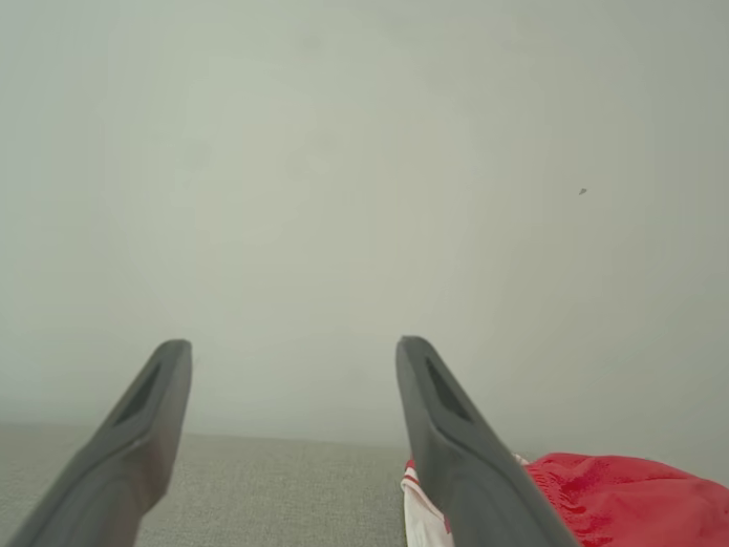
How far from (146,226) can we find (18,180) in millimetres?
143

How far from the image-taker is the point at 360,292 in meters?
0.553

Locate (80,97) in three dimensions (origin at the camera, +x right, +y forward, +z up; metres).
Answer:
(-0.283, 0.510, 0.176)

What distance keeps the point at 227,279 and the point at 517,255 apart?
30.2cm

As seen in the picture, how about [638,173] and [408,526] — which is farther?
[638,173]

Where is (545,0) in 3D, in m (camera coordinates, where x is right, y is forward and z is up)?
(0.160, 0.510, 0.242)

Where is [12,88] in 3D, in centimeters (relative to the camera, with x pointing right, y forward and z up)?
(-35.4, 50.7, 18.7)

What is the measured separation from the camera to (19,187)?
0.523 m

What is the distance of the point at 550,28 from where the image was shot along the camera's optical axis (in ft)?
1.687

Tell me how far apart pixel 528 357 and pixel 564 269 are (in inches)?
3.91

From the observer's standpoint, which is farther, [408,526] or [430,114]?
[430,114]

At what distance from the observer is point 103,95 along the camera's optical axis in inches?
20.09

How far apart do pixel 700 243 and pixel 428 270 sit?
0.875 feet

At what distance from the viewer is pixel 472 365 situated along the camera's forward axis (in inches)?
22.51

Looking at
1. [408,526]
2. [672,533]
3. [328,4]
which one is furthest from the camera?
[328,4]

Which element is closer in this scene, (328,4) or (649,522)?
(649,522)

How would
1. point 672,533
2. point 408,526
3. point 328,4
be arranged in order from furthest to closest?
1. point 328,4
2. point 408,526
3. point 672,533

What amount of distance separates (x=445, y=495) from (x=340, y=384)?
501mm

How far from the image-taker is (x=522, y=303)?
0.559 m

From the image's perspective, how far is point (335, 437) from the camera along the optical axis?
58.7cm

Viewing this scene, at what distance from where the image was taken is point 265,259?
54.4cm

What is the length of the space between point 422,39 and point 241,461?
0.411m

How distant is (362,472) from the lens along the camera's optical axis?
0.391m
